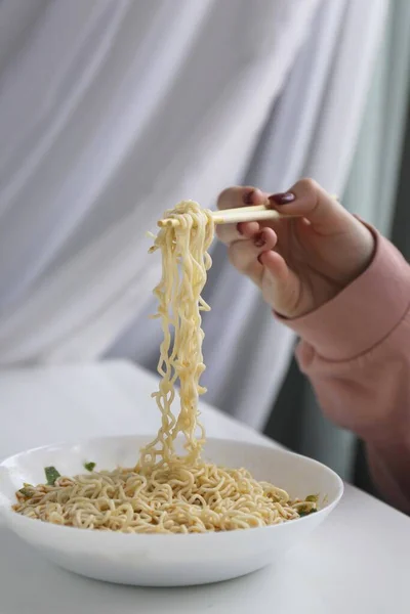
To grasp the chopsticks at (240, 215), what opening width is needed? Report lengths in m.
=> That'd be about 0.010 m.
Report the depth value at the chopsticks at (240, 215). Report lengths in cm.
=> Depth: 83.8 cm.
